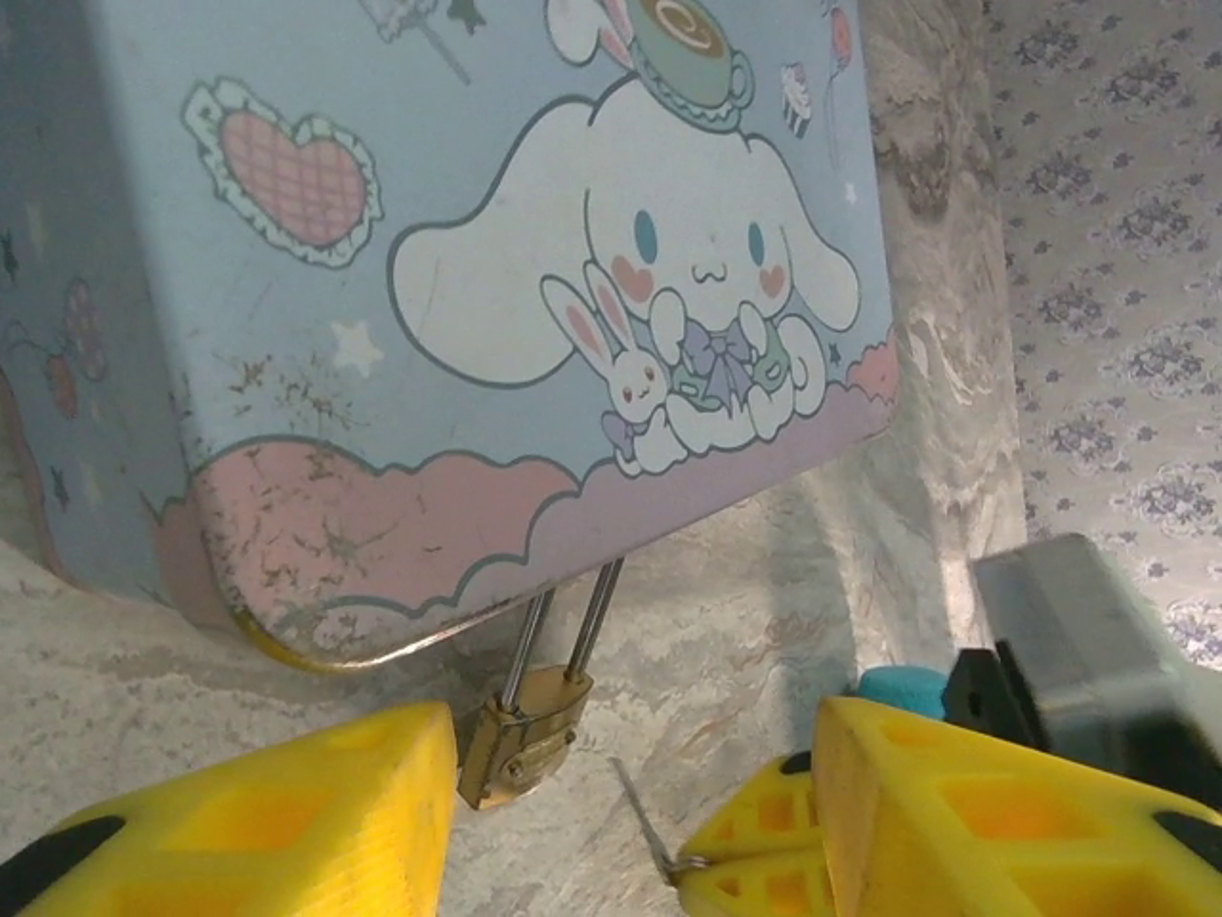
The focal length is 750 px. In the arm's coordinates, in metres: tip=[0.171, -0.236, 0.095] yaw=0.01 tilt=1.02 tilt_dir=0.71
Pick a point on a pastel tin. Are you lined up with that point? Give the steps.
Pastel tin: pixel (516, 287)
Spot straight below the gripper: (296, 677)
Offset right in the image ≈ -0.013 m (as if seen from straight overhead; perspective puts the point's pixel right of the landing spot)
Offset up in the image ≈ 0.056 m
Image right, in the arm's axes = (cos(yaw), sin(yaw)) = (cos(0.01), sin(0.01)) = (1.000, 0.010)
Image up, in the arm's axes = (-sin(yaw), cos(yaw)) = (-0.010, 1.000)
Move = offset right × image right + offset up × image up = -0.013 × (1.000, 0.010) + 0.056 × (-0.010, 1.000) = (-0.014, 0.056) m
Target = tip + move = (0.171, -0.236) + (-0.014, 0.056) = (0.157, -0.180) m
Distance to move = √((-0.014)² + 0.056²) = 0.058 m
Lined up (within 0.02 m)? 0.058 ≥ 0.02, so no
